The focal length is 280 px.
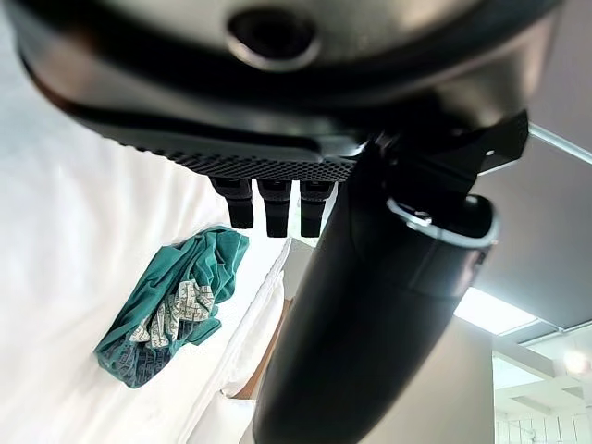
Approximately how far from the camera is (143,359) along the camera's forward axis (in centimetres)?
33.4

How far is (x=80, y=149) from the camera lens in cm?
21.7

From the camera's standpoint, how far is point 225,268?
1.458 ft

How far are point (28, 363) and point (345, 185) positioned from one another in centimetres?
30.0

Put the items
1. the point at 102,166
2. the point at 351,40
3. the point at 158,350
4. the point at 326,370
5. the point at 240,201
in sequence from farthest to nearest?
the point at 158,350 > the point at 102,166 > the point at 240,201 > the point at 326,370 > the point at 351,40

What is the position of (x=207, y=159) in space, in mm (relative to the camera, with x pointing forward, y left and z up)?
(72, 26, 19)

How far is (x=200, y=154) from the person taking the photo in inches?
2.66

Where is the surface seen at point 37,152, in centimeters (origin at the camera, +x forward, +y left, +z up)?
(19.9, 19.5, 5.8)

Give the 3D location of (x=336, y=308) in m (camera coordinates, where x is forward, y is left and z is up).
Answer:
(0.062, -0.006, -0.017)

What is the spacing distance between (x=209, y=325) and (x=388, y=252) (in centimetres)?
48.6

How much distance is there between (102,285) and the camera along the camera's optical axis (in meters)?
0.264

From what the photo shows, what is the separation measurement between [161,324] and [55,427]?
0.455 ft

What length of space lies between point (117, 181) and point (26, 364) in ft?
0.527

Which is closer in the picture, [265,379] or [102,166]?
[265,379]

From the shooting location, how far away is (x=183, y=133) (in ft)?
0.184

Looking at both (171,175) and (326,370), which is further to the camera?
(171,175)

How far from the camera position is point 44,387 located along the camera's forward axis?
0.803ft

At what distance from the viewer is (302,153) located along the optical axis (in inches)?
2.54

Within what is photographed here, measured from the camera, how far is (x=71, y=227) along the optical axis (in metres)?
0.218

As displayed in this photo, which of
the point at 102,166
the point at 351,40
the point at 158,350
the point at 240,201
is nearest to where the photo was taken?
the point at 351,40

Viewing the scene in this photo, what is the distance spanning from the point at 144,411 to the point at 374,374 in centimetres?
69.3

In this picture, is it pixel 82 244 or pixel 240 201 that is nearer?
pixel 240 201

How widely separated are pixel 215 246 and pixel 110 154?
8.11 inches
